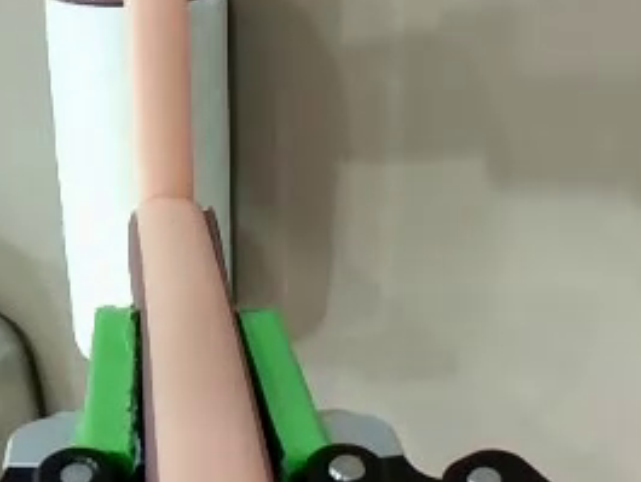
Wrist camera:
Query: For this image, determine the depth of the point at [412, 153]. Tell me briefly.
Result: Close to 19.7 cm.
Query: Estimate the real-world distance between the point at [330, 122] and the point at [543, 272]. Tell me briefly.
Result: 6.2 cm
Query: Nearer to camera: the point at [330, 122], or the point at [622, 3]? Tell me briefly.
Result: I'd say the point at [622, 3].
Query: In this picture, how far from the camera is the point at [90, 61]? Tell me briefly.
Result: It's 17.8 cm away.
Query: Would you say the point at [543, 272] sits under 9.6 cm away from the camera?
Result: nope
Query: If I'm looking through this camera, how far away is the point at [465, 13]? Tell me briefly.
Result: The depth is 17.5 cm.
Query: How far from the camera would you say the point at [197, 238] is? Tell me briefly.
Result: About 15.7 cm from the camera.
